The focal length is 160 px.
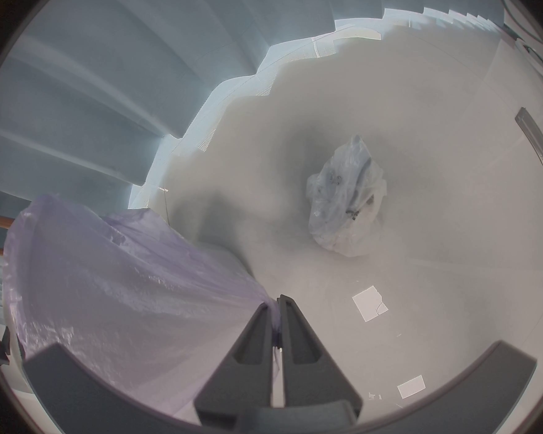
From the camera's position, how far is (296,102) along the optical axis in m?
0.256

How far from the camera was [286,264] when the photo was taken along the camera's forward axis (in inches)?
8.18

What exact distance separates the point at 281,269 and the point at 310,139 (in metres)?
0.198

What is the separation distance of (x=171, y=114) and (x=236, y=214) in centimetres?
27.9

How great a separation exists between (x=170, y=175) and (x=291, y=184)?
0.353 metres

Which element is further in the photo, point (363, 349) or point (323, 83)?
point (323, 83)

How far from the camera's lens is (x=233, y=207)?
10.50 inches

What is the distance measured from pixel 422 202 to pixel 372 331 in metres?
0.164

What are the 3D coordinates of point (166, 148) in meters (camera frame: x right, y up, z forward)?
(-0.314, 0.204, 0.404)

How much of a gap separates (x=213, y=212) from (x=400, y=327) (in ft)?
1.081

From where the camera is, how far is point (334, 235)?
15.0 centimetres

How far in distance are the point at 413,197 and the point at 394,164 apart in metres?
0.051

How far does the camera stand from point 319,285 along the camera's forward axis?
0.184 meters

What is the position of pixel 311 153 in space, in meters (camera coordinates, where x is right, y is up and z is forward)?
(0.059, 0.095, 0.224)

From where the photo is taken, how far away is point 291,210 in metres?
0.220

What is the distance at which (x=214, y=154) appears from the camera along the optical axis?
320 mm

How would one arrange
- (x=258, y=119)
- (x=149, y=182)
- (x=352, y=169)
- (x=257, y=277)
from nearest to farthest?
(x=352, y=169), (x=257, y=277), (x=258, y=119), (x=149, y=182)

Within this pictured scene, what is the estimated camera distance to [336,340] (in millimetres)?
156

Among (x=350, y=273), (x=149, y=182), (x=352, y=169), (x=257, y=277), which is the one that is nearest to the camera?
(x=352, y=169)

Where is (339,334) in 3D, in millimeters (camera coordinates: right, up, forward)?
(82, -143, 157)

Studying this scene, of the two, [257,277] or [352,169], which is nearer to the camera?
[352,169]

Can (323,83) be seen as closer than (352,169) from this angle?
No

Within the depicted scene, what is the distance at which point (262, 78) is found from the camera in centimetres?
31.6
